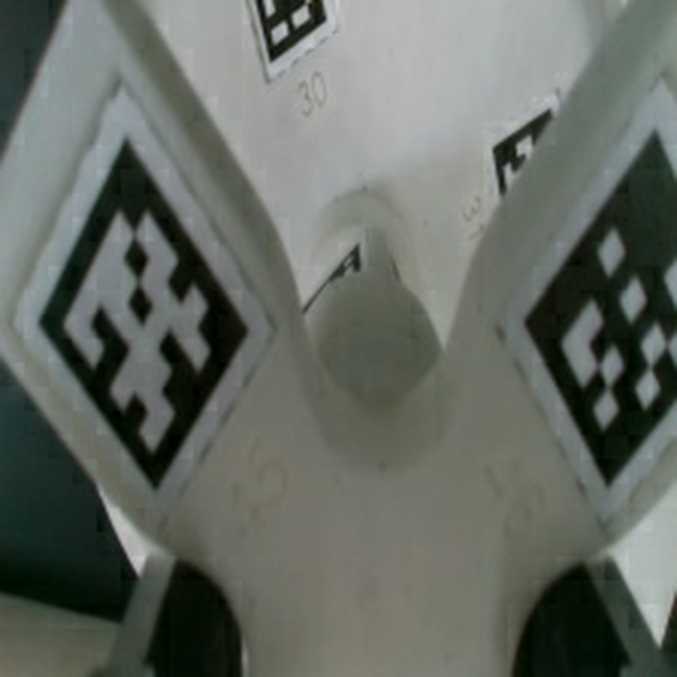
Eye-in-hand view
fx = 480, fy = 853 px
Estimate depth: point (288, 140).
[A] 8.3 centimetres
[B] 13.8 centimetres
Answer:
[B]
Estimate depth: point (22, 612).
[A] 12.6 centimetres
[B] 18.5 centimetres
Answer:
[B]
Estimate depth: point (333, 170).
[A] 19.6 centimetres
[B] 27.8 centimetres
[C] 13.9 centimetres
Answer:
[C]
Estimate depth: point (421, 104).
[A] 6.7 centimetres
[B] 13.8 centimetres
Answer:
[B]
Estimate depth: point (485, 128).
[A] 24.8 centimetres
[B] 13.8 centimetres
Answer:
[B]
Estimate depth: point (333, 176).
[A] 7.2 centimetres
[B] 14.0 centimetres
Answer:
[B]
